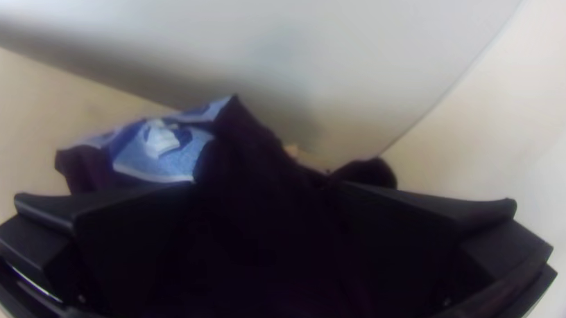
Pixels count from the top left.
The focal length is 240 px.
### Figure out whether the spot at pixel (137, 242) or the spot at pixel (88, 18) is nearer the camera.
the spot at pixel (137, 242)

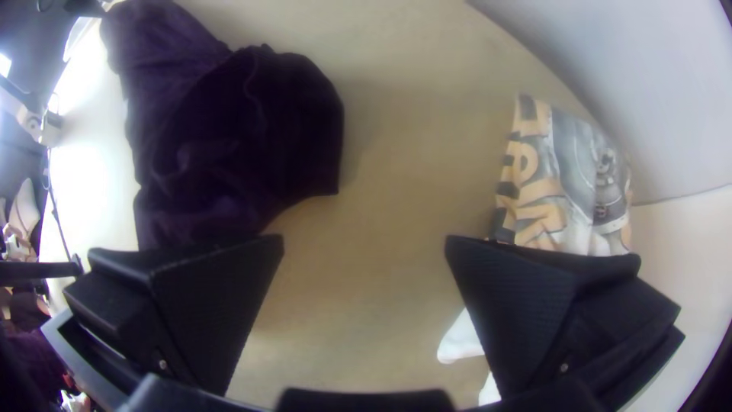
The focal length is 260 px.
### Figure out whether the spot at pixel (463, 259) or the spot at pixel (296, 338) is nearer the camera.
the spot at pixel (463, 259)

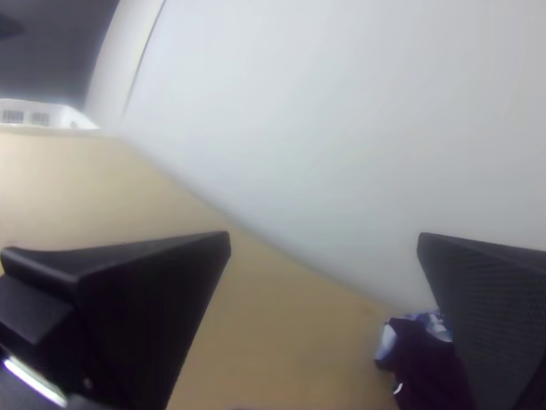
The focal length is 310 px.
### Figure out whether the spot at pixel (393, 271) or the spot at pixel (123, 53) is nearer the camera.
the spot at pixel (393, 271)

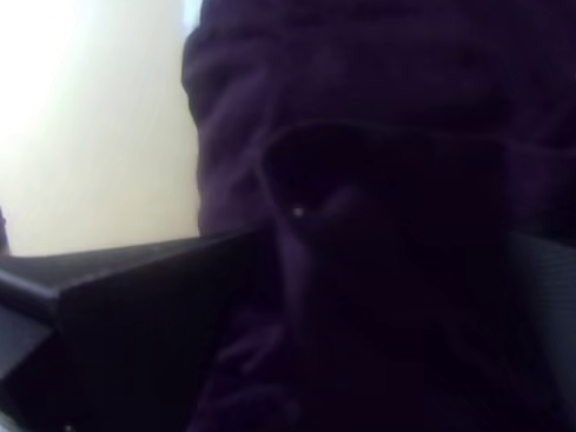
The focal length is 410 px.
### Figure out whether the spot at pixel (452, 46) or the spot at pixel (157, 294) is nearer the camera.
the spot at pixel (157, 294)

